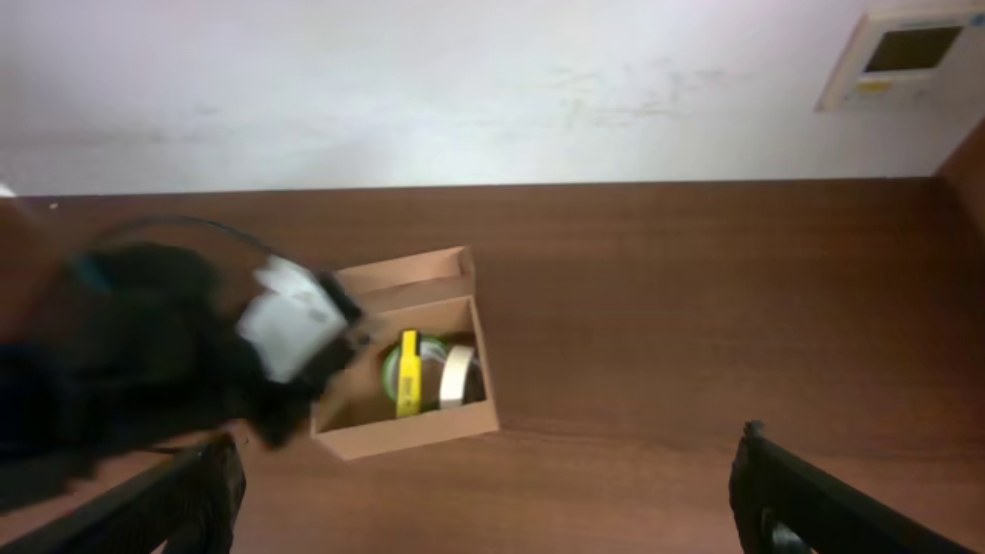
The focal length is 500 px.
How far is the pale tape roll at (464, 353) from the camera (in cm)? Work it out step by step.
Real size ≈ 6.8 cm
Edge pixels: (447, 407), (462, 347)
Apparent size = √((462 - 447)² + (407 - 347)²) = 62 px
Distance = focal length · real size / apparent size = 500 · 6.8 / 62 = 54.8 cm
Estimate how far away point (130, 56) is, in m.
0.68
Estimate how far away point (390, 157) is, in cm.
80.7
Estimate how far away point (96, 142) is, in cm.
82.2
